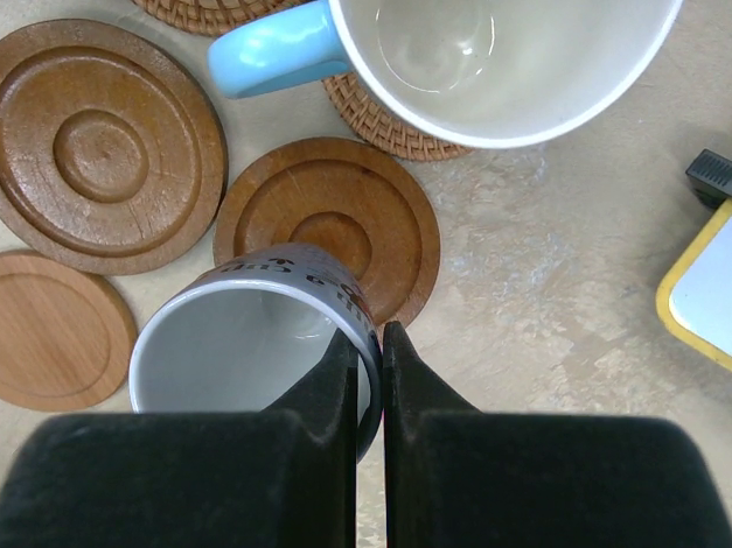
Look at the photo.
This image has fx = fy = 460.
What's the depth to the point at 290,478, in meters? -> That's 0.036 meters.
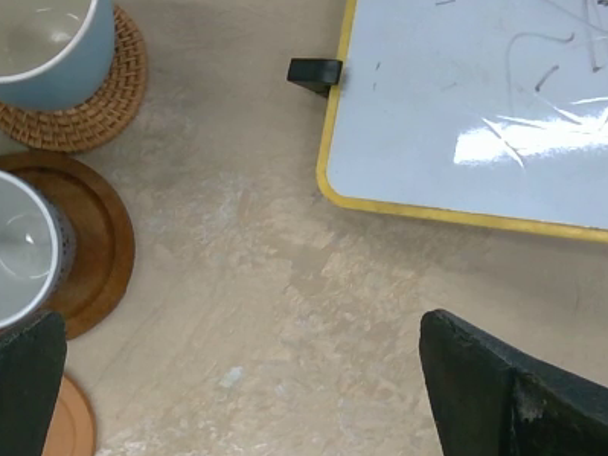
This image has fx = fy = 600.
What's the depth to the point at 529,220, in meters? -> That's 0.291 meters.
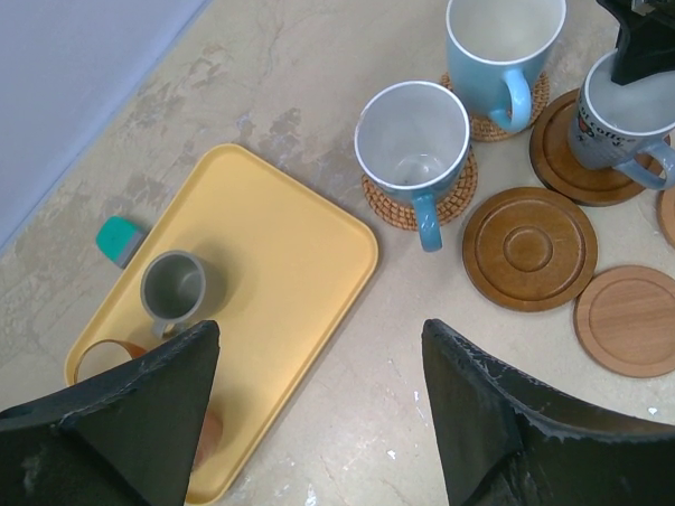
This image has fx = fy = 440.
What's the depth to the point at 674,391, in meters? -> That's 0.334 meters.
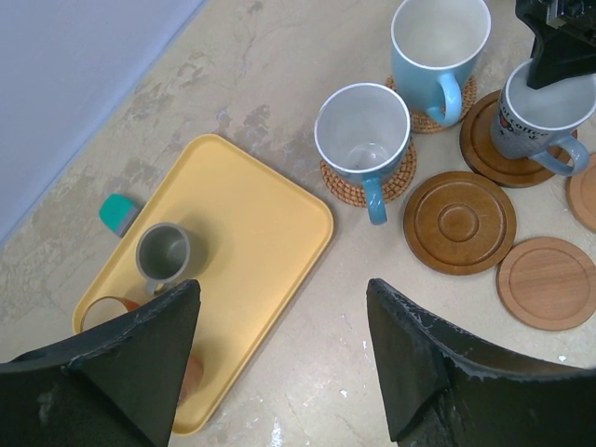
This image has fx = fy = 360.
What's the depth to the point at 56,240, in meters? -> That's 0.494 meters.
